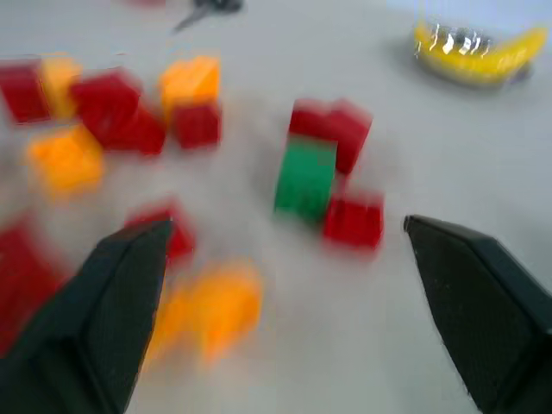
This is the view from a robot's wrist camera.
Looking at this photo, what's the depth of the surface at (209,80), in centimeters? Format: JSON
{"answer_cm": 27.7}
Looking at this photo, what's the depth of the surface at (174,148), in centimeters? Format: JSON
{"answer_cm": 25.8}
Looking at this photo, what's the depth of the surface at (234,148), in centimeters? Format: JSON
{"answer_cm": 26.6}
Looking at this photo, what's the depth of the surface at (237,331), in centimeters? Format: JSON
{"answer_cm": 15.8}
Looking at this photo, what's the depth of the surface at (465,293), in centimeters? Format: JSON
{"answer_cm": 7.3}
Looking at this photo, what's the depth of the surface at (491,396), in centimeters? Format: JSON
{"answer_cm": 6.6}
